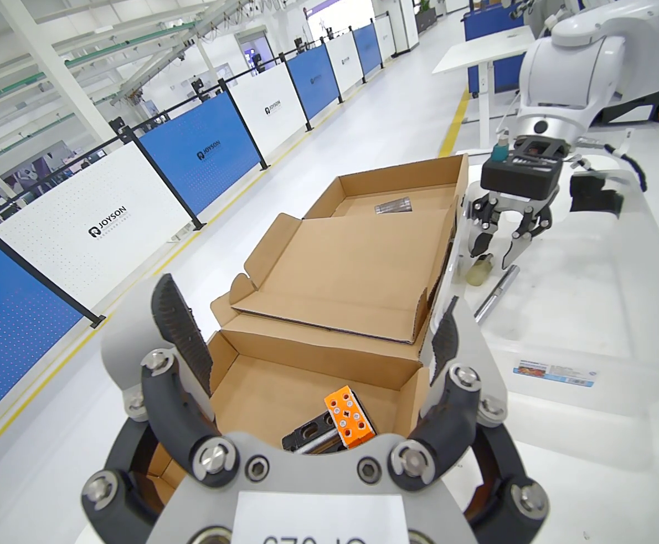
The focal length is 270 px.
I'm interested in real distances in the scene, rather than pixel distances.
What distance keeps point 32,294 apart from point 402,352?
296.2 cm

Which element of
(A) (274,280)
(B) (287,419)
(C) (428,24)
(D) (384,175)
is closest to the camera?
(B) (287,419)

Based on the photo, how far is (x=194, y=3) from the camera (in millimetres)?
4102

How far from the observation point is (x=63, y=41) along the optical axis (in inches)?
108.93

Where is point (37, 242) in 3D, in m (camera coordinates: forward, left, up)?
(1.870, 2.358, 0.247)

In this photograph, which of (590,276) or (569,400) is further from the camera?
(590,276)

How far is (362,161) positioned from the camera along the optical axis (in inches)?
109.76

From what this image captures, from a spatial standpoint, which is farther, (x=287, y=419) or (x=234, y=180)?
(x=234, y=180)

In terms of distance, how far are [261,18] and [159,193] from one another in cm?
445.9

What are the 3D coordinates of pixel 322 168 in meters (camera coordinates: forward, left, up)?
(3.067, 0.086, 1.179)

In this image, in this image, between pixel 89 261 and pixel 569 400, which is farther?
pixel 89 261

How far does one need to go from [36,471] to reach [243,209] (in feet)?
8.844

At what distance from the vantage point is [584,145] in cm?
31.4

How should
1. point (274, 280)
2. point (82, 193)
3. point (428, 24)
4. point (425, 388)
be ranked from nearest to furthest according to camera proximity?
point (425, 388), point (274, 280), point (82, 193), point (428, 24)

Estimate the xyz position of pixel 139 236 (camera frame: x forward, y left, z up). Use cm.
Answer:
(254.6, 192.8, 37.0)

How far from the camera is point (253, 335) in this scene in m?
0.385

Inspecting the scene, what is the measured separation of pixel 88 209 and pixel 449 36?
24.778 ft

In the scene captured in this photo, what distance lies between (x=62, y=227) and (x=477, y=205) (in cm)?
295.8

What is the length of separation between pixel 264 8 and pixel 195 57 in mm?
1610

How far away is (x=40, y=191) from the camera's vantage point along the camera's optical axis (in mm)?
1944

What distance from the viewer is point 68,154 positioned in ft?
9.716

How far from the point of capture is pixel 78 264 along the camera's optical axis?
6.970 feet

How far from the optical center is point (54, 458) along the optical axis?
1.262 meters
